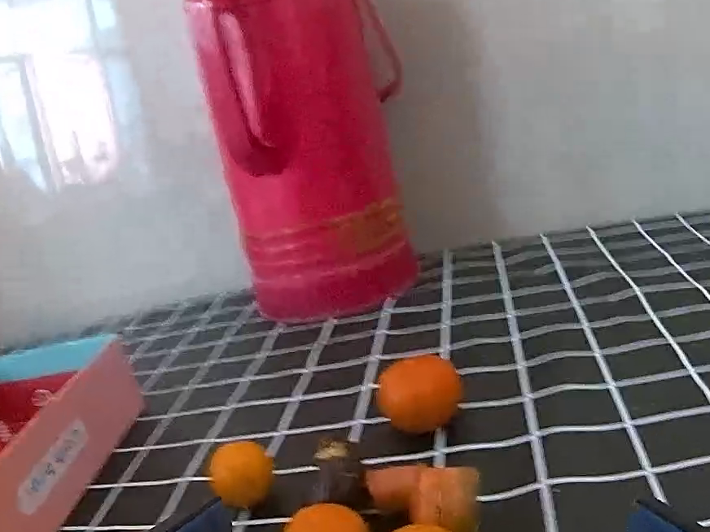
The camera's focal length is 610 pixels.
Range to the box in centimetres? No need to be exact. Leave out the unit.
40
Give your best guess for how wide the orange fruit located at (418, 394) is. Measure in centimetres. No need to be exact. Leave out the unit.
4
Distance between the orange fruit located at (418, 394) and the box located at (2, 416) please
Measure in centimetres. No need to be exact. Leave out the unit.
35
